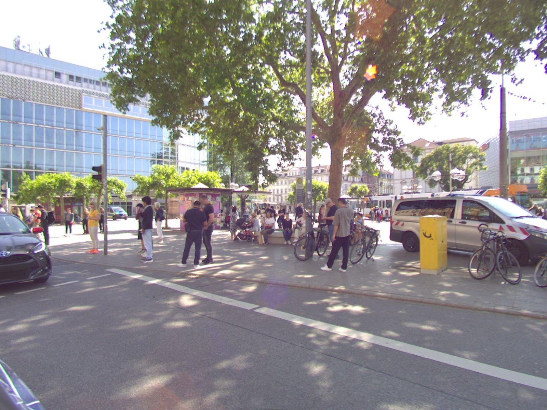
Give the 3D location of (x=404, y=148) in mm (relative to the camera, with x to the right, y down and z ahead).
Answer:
(5627, -2342, 14603)

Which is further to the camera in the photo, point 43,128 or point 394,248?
point 43,128

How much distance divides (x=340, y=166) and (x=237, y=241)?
5856 millimetres

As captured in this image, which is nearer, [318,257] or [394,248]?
[318,257]

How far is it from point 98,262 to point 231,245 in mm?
5526

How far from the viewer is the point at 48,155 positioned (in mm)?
65640

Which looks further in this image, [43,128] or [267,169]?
[43,128]

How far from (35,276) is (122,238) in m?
11.1

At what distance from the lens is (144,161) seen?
78.1 m

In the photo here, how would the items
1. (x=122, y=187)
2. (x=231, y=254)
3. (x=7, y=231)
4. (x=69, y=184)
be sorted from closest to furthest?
(x=7, y=231) → (x=231, y=254) → (x=69, y=184) → (x=122, y=187)

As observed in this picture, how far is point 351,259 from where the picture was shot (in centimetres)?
912

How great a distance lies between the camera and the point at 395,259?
9731mm

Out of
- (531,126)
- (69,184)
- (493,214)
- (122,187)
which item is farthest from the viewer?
(531,126)

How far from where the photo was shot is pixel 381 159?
14854 mm

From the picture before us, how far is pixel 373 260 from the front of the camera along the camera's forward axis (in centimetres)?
974

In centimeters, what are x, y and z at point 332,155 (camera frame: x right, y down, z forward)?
(277, -228, 1600)

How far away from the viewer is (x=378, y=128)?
13766 millimetres

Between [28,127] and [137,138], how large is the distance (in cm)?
1985

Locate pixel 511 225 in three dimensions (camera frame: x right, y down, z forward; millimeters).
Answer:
(6245, 523, 8915)

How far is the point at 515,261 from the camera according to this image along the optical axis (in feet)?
23.1

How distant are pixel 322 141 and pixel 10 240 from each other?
709 inches

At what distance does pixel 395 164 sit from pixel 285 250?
19.0 ft

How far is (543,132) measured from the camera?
50.6 m
